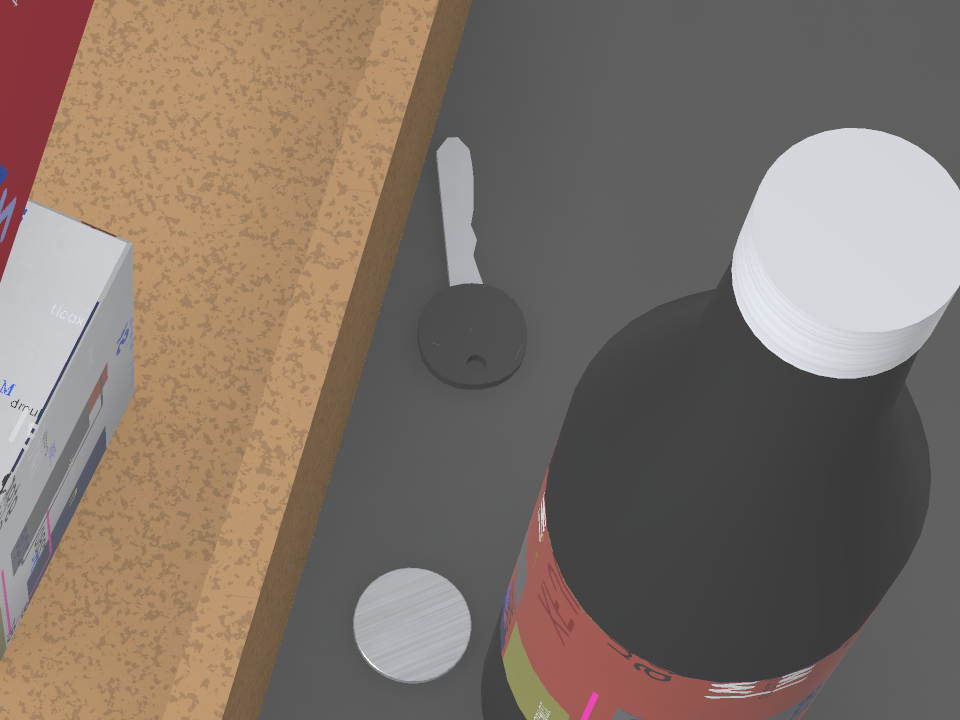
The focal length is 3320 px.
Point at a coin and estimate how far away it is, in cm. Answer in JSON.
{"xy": [412, 625], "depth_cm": 65.9}
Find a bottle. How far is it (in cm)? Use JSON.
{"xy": [741, 460], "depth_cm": 49.0}
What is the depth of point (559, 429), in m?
0.679
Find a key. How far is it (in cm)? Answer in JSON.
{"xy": [467, 302], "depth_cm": 68.4}
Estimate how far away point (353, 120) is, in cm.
56.8
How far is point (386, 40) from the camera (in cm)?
57.4
